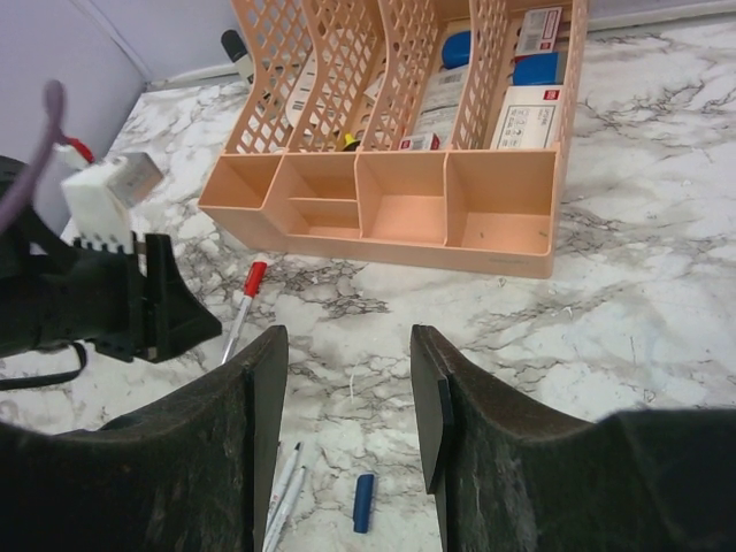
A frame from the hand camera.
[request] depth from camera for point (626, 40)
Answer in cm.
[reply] 45.2 centimetres.
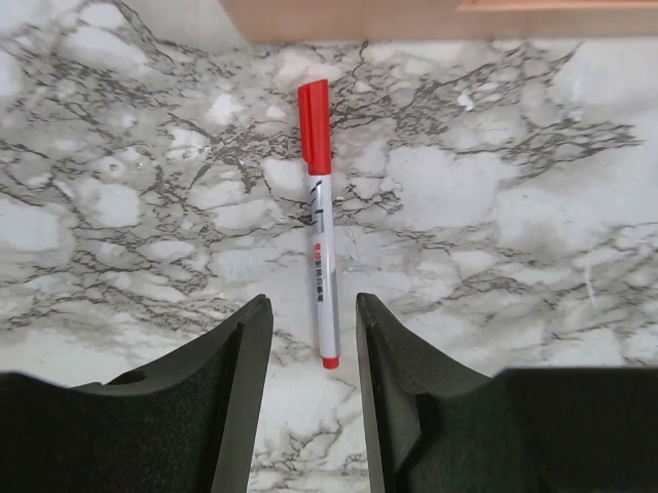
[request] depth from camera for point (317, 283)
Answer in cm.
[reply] 19.8 centimetres.
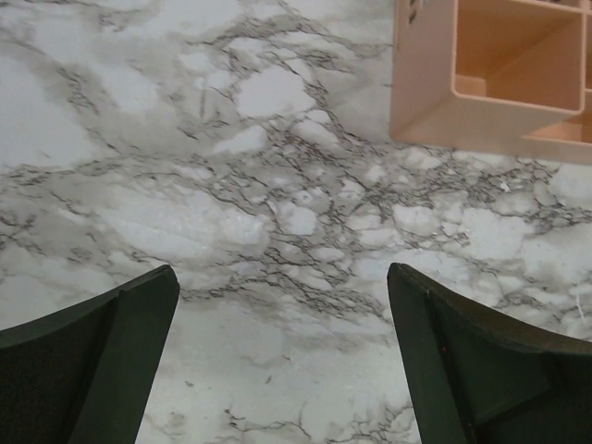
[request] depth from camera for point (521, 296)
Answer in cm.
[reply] 29.3 centimetres.
